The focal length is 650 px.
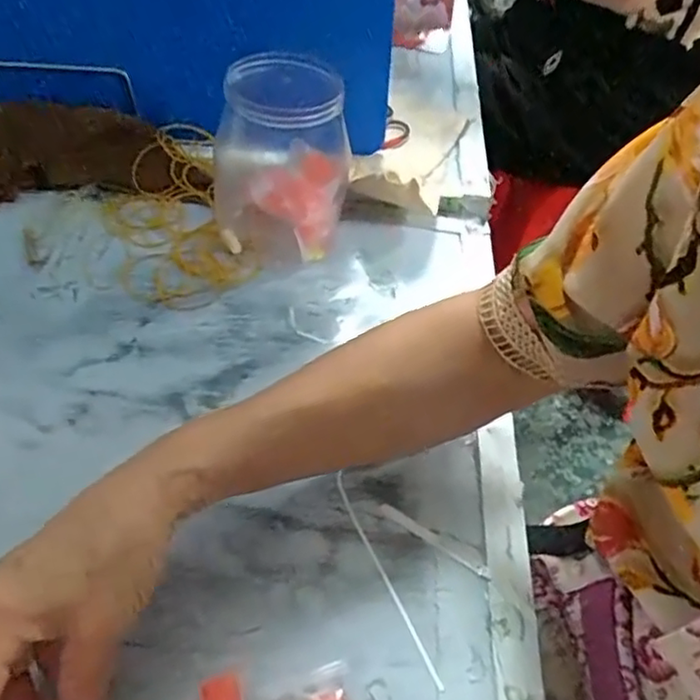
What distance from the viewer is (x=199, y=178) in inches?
22.41

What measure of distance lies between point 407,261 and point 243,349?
15.9cm

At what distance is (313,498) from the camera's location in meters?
0.391

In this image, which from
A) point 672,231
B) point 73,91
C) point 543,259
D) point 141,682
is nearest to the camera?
point 672,231

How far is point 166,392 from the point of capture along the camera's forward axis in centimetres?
43.4

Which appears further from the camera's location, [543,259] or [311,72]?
[311,72]

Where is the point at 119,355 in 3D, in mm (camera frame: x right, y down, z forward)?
(-160, 4, 453)

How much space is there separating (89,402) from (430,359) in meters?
0.231

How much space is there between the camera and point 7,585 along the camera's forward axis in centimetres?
27.4

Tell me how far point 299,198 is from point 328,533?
0.791 feet

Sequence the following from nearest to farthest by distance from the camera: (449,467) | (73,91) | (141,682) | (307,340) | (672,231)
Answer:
(672,231) < (141,682) < (449,467) < (307,340) < (73,91)

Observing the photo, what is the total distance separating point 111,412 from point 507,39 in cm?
64.7

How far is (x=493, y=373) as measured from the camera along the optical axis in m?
0.355

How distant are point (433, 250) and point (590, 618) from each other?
0.299 meters

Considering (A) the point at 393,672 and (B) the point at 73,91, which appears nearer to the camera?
(A) the point at 393,672

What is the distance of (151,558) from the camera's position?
0.968ft

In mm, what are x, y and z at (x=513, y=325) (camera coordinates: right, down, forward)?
(85, -13, 338)

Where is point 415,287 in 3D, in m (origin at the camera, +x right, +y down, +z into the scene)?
(0.052, -0.050, 0.513)

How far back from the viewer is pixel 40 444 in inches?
16.32

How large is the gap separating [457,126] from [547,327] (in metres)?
0.369

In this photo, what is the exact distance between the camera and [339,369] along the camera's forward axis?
0.345 meters

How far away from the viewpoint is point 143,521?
11.62 inches

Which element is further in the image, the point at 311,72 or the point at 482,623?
the point at 311,72
